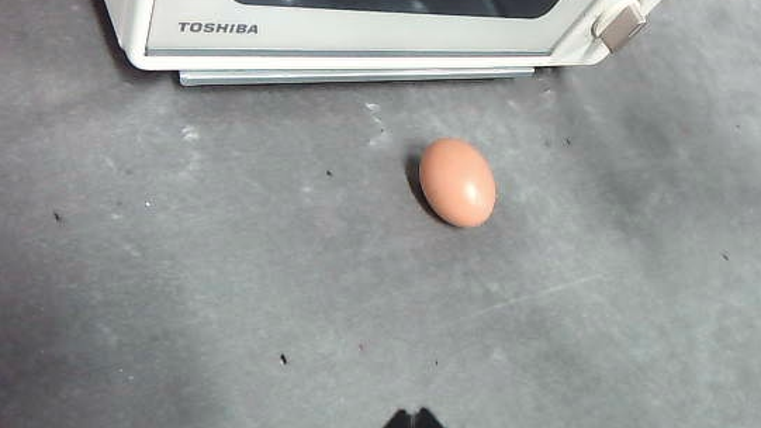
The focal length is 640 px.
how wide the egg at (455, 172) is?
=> Approx. 1.8 inches.
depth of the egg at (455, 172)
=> Approx. 15.3 inches.
